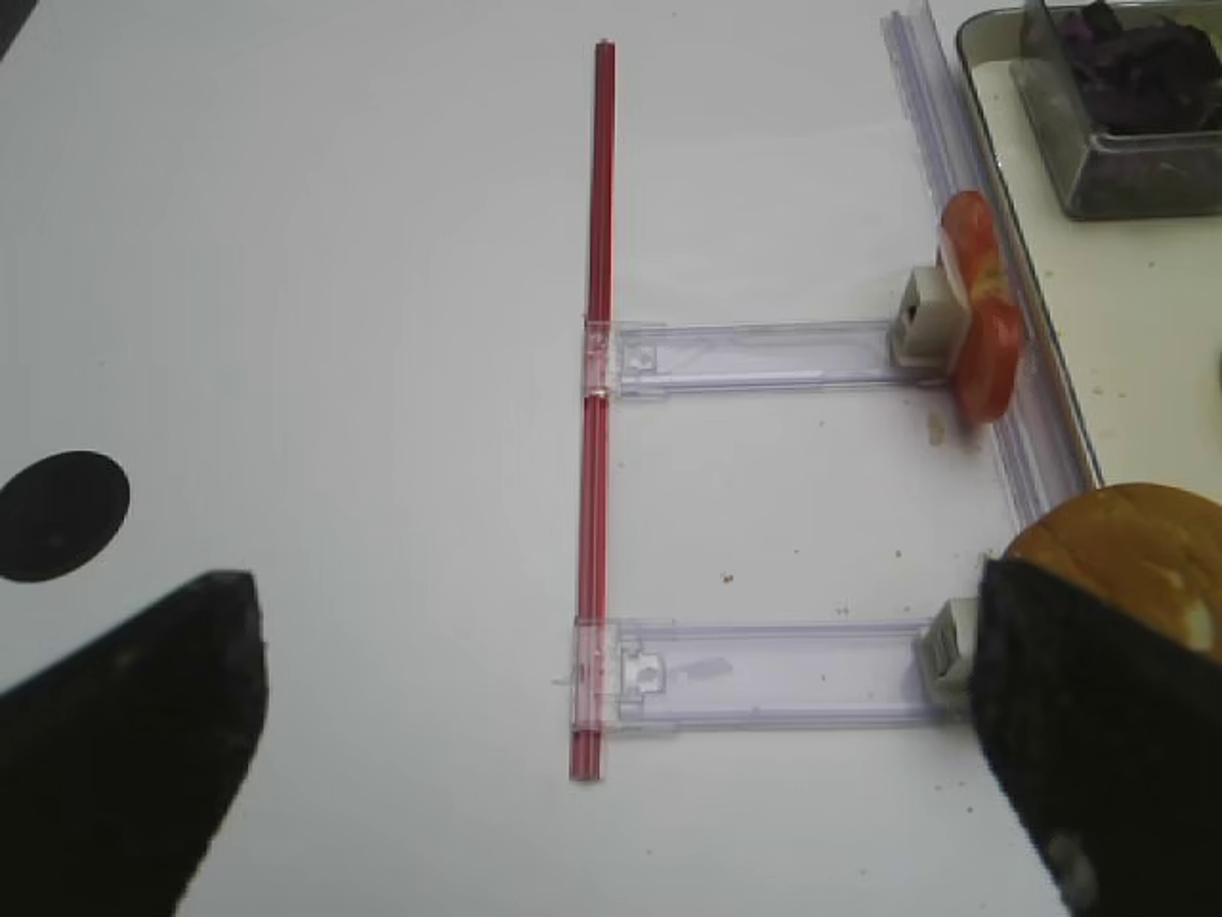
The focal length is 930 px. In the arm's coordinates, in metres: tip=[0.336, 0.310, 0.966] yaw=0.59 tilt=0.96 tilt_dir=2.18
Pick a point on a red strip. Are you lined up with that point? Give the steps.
Red strip: at (592, 554)
Going straight down, the gripper lands at: (633, 875)
Offset right in the image ≈ -0.013 m
Offset up in the image ≈ 0.111 m
Image right, in the arm's axes = (cos(yaw), sin(yaw)) = (cos(0.59), sin(0.59)) = (0.831, 0.556)
Image up, in the arm's axes = (-sin(yaw), cos(yaw)) = (-0.556, 0.831)
Move = offset right × image right + offset up × image up = -0.013 × (0.831, 0.556) + 0.111 × (-0.556, 0.831) = (-0.073, 0.085) m
New position = tip + move = (0.336, 0.310) + (-0.073, 0.085) = (0.263, 0.395) m
Distance to move = √((-0.073)² + 0.085²) = 0.112 m
Lined up (within 0.02 m)? 0.112 ≥ 0.02, so no
